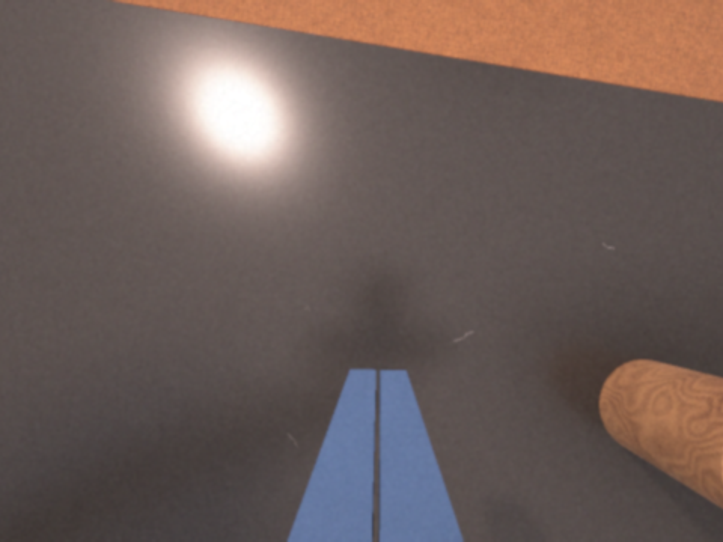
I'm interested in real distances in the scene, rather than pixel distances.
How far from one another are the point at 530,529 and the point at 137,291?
0.23m

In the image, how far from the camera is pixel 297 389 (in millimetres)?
194

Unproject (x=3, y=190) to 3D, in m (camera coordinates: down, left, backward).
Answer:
(-0.042, 0.186, -0.208)

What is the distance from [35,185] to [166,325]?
0.333ft

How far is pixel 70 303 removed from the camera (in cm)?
20.2

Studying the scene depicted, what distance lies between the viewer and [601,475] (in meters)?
0.18

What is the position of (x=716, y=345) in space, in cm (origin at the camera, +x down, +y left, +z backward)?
(3.9, -18.4, -18.4)

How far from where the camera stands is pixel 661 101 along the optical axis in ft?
0.63

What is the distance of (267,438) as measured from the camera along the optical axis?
7.59 inches

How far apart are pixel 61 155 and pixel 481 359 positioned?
24.4 cm

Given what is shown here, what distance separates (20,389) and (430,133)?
248 mm

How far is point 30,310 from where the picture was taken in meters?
0.20

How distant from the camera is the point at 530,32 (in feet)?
3.71

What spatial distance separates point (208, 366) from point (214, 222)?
7.4 centimetres

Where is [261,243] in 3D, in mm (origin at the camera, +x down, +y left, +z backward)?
(-14, 51, -199)

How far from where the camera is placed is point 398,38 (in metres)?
1.15

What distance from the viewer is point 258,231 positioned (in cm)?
19.9
